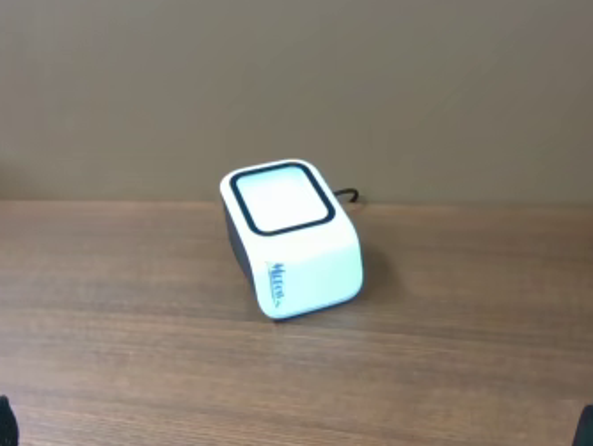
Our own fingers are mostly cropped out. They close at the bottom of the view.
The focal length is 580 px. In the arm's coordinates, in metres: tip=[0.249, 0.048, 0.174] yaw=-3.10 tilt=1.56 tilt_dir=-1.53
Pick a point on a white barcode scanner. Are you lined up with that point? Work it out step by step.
White barcode scanner: at (293, 238)
Going straight down, the gripper lands: below the picture
Error right in the picture ≈ -0.012 m
Error up in the picture ≈ 0.326 m
Picture right, in the arm's axes = (cos(yaw), sin(yaw)) = (cos(-3.10), sin(-3.10)) = (-0.999, -0.042)
Picture up, in the arm's axes = (-sin(yaw), cos(yaw)) = (0.042, -0.999)
Move = error right × picture right + error up × picture up = -0.012 × (-0.999, -0.042) + 0.326 × (0.042, -0.999) = (0.026, -0.325) m
New position = tip + move = (0.249, 0.048) + (0.026, -0.325) = (0.275, -0.277) m
Length of the move = √(0.026² + (-0.325)²) = 0.326 m
Lined up (within 0.02 m)? 0.326 ≥ 0.02, so no
